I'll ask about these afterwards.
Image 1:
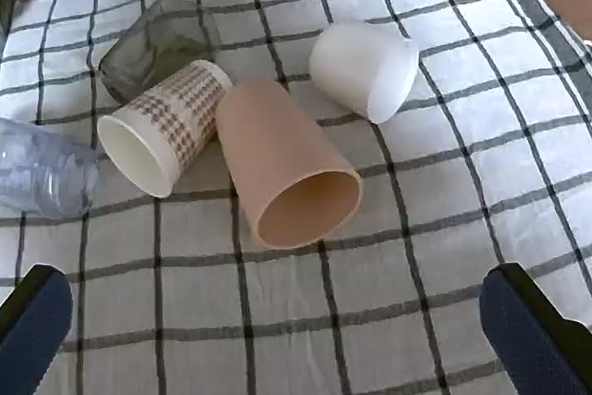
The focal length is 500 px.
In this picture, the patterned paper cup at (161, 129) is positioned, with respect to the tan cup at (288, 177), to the left.
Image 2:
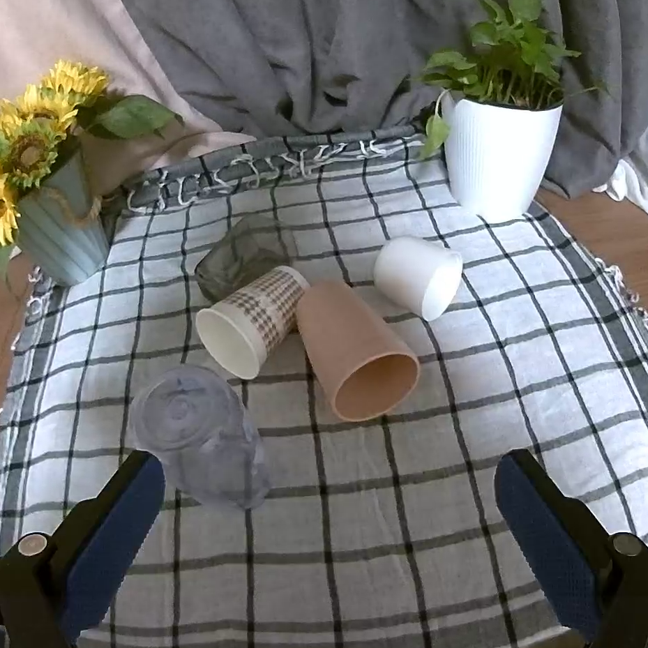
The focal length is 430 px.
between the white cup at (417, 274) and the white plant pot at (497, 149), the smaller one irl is the white cup.
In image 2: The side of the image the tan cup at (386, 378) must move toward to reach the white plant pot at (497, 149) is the right.
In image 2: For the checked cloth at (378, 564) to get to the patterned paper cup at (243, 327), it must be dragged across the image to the left.
